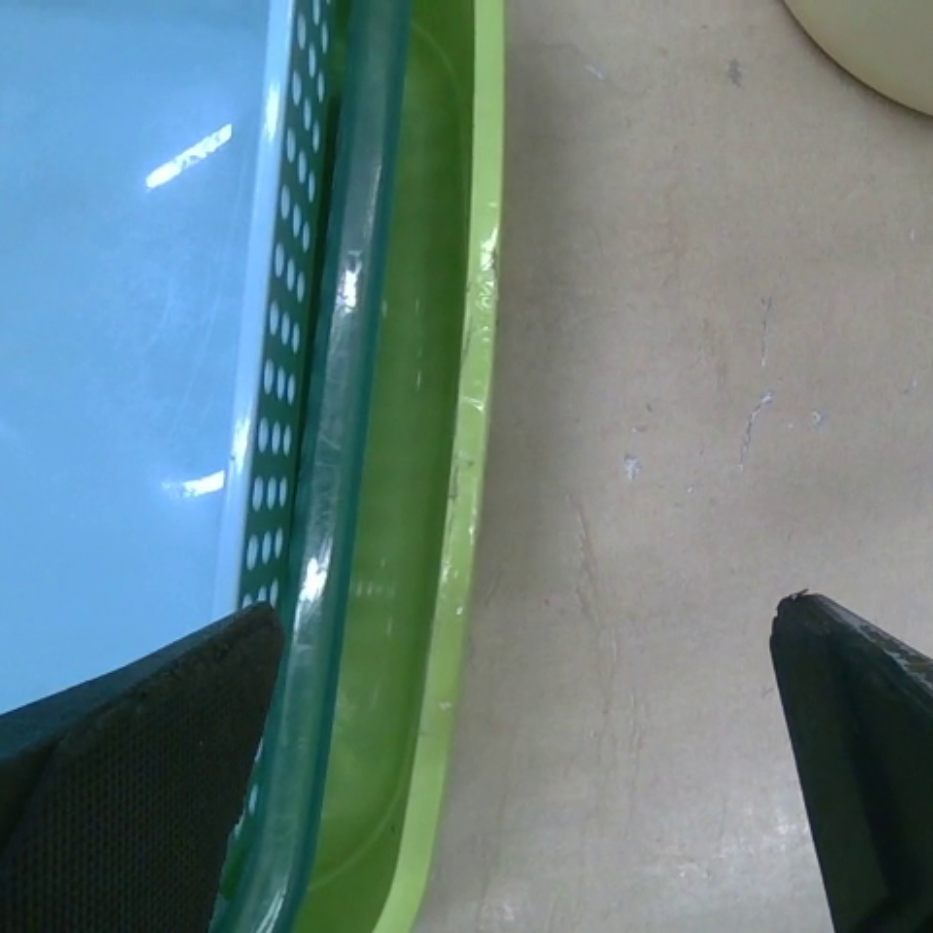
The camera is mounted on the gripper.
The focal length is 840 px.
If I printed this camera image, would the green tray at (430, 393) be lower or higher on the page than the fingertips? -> higher
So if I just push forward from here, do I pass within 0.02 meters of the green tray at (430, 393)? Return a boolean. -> false
